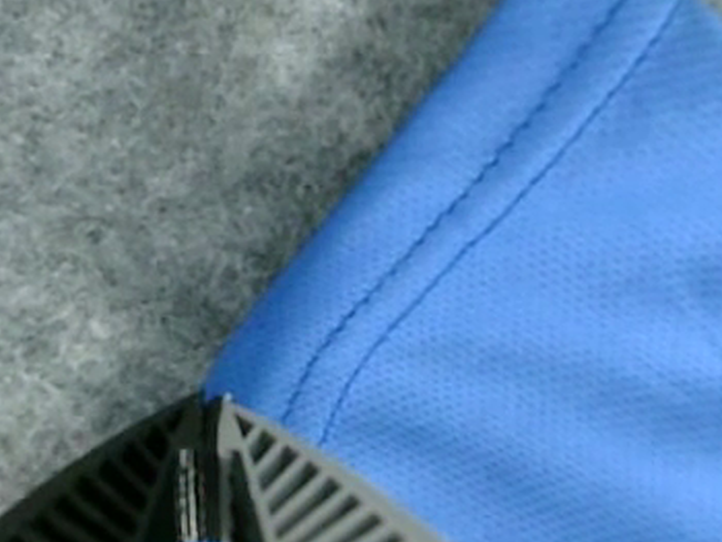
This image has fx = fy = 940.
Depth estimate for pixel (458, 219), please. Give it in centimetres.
13.9 centimetres
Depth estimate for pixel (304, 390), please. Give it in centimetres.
13.7 centimetres
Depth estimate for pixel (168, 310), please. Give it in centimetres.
14.4 centimetres
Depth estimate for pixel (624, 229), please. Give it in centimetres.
14.2 centimetres
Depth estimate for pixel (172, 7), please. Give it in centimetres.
13.6 centimetres
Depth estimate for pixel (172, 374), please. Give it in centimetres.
14.6 centimetres
